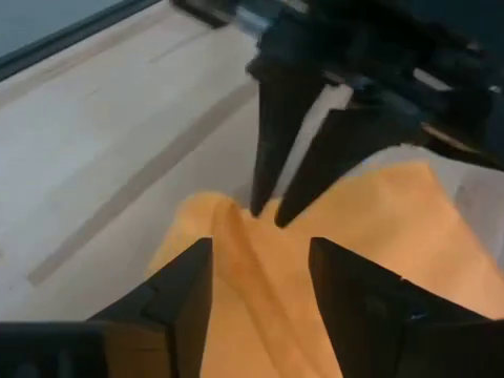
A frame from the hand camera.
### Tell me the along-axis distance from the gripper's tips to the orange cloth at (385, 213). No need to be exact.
13cm

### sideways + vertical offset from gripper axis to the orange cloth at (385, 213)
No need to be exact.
right 10cm / down 5cm

